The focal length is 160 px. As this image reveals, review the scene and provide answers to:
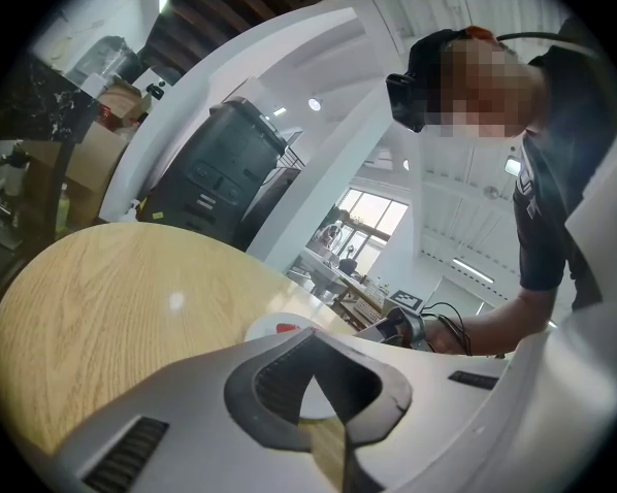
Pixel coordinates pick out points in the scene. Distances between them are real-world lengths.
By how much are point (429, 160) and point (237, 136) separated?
2439 mm

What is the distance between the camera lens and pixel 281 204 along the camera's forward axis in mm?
953

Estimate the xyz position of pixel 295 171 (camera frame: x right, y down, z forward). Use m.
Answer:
(-0.108, -0.611, 1.204)

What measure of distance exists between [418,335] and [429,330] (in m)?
0.032

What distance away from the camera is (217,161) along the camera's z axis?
0.740 meters

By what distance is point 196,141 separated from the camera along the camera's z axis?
25.19 inches

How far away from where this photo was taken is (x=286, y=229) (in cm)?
84.6

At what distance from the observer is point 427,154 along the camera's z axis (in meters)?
1.673

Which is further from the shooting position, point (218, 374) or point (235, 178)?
point (235, 178)

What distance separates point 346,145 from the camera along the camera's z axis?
833 millimetres

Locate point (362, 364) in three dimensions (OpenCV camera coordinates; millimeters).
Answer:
(25, 55, 59)

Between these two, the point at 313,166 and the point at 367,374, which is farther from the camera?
the point at 313,166

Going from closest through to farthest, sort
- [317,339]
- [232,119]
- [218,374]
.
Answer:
[218,374] < [317,339] < [232,119]

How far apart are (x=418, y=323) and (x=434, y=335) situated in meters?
0.040

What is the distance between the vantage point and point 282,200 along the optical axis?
0.966 metres

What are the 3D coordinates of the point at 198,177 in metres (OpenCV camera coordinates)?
(-0.596, -0.373, 0.716)

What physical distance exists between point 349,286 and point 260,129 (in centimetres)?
104.0

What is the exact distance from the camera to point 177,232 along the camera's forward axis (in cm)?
25.4

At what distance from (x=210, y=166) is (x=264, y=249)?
556 mm

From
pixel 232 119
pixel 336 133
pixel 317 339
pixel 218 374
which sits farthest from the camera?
pixel 336 133

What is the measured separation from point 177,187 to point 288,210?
624 mm

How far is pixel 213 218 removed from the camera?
2.834 feet
